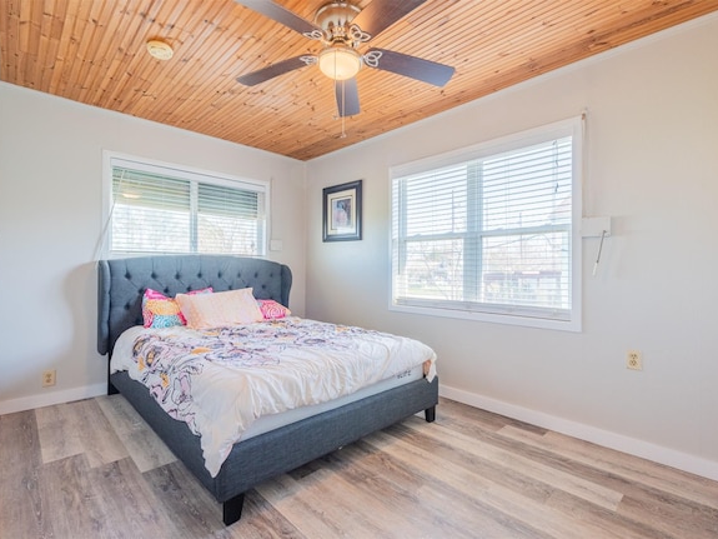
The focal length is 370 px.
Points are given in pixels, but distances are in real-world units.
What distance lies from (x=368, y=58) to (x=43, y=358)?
11.0ft

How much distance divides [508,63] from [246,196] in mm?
2946

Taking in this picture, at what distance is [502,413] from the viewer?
2903 millimetres

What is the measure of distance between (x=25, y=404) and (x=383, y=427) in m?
2.82

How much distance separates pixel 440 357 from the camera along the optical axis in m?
3.34

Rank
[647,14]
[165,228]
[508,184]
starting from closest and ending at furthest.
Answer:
[647,14] < [508,184] < [165,228]

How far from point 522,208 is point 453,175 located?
2.31 ft

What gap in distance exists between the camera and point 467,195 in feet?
10.4

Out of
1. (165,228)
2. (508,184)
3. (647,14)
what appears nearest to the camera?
(647,14)

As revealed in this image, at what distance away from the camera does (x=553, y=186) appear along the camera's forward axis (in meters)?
2.66

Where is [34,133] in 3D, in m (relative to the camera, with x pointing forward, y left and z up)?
(2.99, 2.59, 1.08)

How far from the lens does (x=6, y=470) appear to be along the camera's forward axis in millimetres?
2069

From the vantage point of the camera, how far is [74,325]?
3187 millimetres

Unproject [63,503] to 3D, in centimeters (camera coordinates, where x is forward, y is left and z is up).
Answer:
(181, 143, -113)

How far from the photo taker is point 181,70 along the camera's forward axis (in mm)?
2622

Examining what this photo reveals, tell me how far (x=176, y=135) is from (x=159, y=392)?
103 inches

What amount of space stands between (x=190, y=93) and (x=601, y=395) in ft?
12.1

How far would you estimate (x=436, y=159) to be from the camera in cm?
335

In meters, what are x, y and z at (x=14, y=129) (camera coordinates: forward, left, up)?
(2.91, 2.67, 1.08)

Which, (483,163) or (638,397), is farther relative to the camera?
(483,163)

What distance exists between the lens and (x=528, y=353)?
2.77 metres

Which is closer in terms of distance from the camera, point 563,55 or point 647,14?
point 647,14
